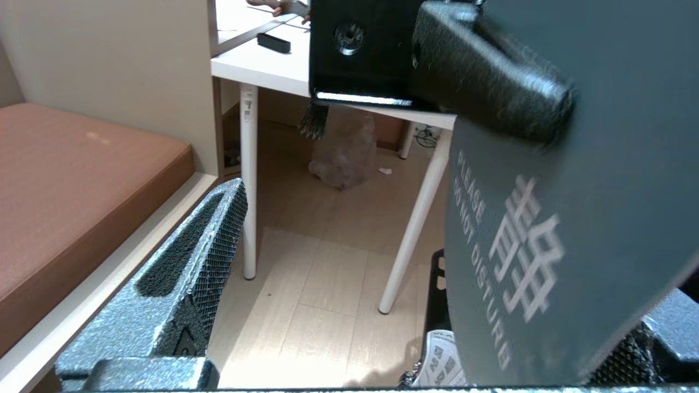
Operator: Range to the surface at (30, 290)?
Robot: 50.4 cm
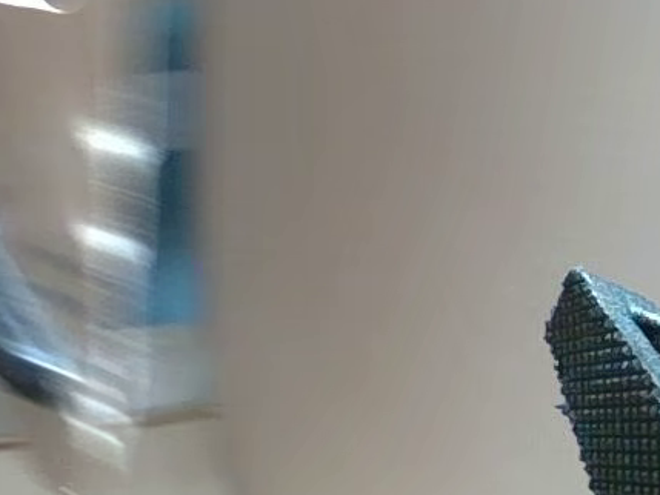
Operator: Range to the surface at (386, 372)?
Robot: 81.8 cm
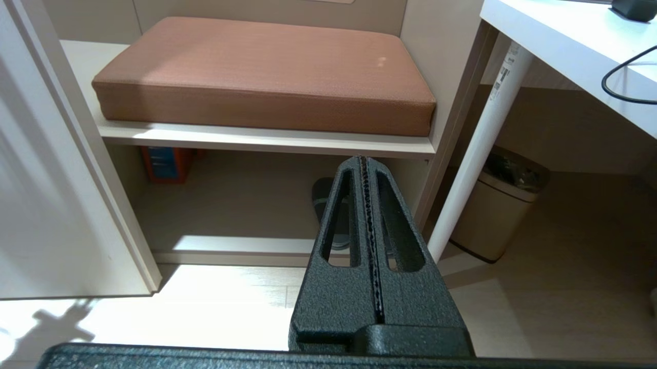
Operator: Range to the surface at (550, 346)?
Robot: 81.6 cm
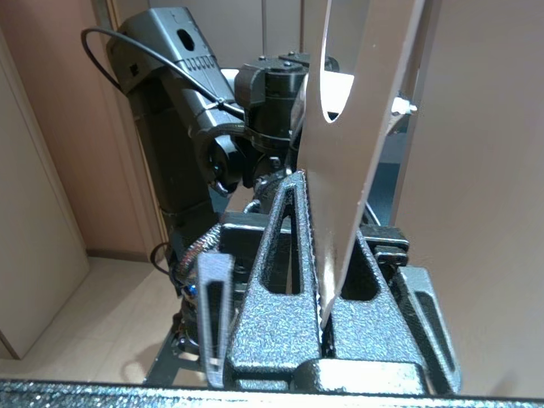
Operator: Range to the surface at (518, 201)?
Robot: 52.9 cm
